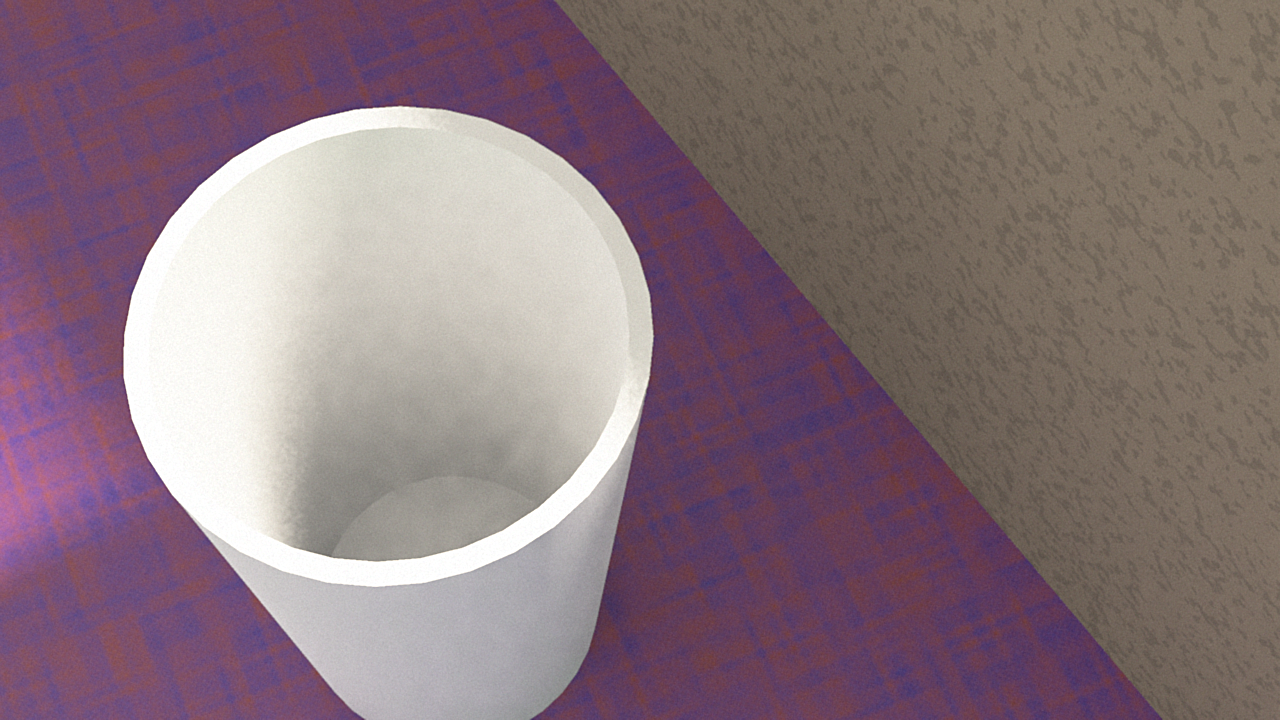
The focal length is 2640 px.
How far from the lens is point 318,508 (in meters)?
0.409

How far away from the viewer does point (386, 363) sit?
39.3 centimetres

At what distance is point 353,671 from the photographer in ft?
1.213

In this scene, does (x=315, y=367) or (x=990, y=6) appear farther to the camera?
(x=315, y=367)

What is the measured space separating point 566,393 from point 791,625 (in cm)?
6.2

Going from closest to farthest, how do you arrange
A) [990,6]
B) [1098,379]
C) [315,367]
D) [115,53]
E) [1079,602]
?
1. [990,6]
2. [1098,379]
3. [315,367]
4. [1079,602]
5. [115,53]

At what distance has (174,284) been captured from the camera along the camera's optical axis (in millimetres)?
339

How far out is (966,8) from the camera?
1.068ft

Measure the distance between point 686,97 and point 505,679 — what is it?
110mm

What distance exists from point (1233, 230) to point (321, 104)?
205mm

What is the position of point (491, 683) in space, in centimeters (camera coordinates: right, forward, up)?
(-2.1, 37.7, -4.6)

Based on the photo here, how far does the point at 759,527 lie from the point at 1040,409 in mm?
62

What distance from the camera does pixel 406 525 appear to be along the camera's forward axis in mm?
423

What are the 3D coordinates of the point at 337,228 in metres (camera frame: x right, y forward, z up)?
(-0.041, 0.361, 0.018)

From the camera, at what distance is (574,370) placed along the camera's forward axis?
0.374 meters

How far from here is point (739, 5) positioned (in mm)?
392

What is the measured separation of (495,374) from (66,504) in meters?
0.082

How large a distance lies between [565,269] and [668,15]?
80 mm

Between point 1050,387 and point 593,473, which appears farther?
point 1050,387

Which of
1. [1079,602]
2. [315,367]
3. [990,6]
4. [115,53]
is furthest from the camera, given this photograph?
[115,53]

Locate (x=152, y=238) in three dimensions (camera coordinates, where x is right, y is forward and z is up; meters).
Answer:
(-0.083, 0.450, 0.021)

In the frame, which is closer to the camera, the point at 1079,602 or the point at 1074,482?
the point at 1074,482

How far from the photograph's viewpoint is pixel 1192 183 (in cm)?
30.1
